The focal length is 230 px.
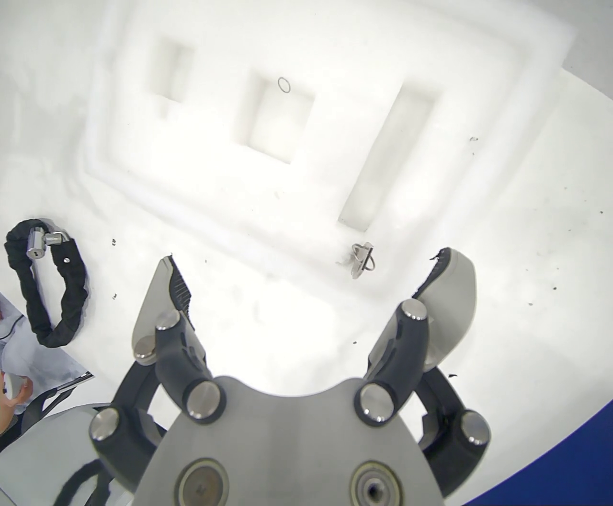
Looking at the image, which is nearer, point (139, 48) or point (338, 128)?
point (338, 128)

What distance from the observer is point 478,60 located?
112 millimetres

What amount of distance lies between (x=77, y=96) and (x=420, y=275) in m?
0.383

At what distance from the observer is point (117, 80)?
0.179m

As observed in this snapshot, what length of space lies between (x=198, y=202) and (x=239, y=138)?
6.2 cm

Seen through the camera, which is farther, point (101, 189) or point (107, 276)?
point (107, 276)

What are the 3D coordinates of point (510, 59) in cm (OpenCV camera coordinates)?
(11.2, -9.8, 10.6)

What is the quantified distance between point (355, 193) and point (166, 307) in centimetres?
12.7

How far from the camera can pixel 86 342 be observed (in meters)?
0.360

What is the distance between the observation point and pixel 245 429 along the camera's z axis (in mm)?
54

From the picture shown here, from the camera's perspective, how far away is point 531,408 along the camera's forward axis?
0.622 ft

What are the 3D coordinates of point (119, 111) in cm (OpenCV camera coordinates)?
(-15.3, -11.3, 18.6)

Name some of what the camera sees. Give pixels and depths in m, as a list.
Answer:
- key (360,259): 0.163 m

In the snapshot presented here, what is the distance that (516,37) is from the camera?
10.2cm

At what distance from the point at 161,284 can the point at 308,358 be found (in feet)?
0.625

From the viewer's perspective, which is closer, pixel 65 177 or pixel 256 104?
pixel 256 104

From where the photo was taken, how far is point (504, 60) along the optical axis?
0.353ft

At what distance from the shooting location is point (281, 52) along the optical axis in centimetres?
14.4
